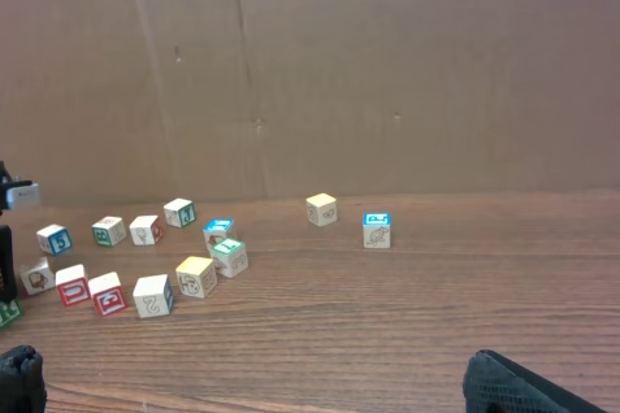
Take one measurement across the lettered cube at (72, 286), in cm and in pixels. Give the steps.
True span: about 4.0 cm
Edges: (67, 267), (77, 302)
Apparent span = sqrt((77 - 67)^2 + (302 - 267)^2) = 36 px
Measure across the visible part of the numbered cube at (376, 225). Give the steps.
True span: about 3.8 cm
Edges: (376, 213), (376, 247)
Apparent span = 247 - 213 = 34 px
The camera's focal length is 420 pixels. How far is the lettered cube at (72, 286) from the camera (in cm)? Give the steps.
Distance from the camera = focal length * true span / apparent span = 420 * 4.0 / 36 = 46.7 cm
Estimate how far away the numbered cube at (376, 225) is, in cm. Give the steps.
Distance from the camera = focal length * true span / apparent span = 420 * 3.8 / 34 = 46.9 cm
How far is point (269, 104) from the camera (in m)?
0.597
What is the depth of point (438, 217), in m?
0.532
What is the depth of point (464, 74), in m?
0.527
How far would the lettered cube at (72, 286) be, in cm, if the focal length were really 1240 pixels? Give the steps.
Distance from the camera = focal length * true span / apparent span = 1240 * 4.0 / 36 = 137.8 cm
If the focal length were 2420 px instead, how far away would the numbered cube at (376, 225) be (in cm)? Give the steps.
Distance from the camera = focal length * true span / apparent span = 2420 * 3.8 / 34 = 270.5 cm
